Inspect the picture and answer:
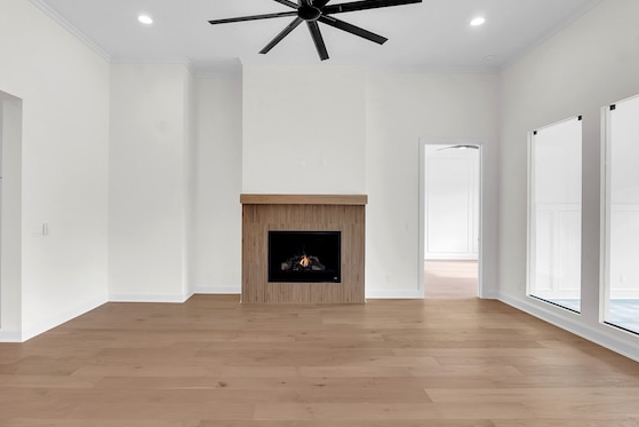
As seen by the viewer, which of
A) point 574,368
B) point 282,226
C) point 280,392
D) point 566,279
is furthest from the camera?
point 282,226

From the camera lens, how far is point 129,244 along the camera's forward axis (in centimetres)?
434

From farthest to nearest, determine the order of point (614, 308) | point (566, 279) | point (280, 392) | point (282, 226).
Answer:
point (282, 226)
point (566, 279)
point (614, 308)
point (280, 392)

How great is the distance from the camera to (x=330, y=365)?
8.36ft

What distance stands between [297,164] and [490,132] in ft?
9.04

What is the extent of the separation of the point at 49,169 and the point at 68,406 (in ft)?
7.97

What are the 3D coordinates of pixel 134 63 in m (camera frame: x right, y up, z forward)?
(-2.43, 1.96, 4.37)

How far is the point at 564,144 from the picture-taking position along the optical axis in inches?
148

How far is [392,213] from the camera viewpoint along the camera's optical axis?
15.8 feet

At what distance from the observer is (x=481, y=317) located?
12.8 ft

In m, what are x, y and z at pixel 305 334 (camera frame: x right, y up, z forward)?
(-0.14, -1.16, 3.24)

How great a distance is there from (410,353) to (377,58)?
3.57 m

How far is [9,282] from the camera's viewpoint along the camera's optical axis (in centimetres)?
290

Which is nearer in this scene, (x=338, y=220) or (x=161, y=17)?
(x=161, y=17)

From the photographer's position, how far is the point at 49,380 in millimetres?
2226

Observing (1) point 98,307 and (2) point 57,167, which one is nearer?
(2) point 57,167

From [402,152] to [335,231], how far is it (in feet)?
4.85

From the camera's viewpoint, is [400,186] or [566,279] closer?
[566,279]

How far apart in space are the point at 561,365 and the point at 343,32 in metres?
3.66

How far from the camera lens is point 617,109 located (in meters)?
3.11

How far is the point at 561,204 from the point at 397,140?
6.80 ft

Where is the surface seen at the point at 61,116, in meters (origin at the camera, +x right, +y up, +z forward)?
(-2.73, 1.02, 3.48)

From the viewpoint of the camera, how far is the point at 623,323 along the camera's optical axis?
9.82 ft
